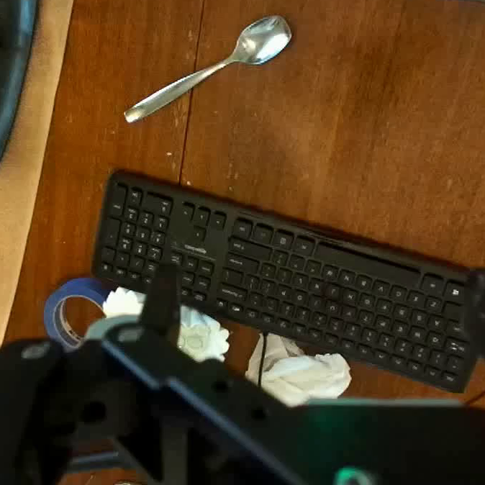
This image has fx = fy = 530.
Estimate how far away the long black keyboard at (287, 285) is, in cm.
62.9
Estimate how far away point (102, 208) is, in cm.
62.4
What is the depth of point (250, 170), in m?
0.584
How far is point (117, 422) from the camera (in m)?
0.117
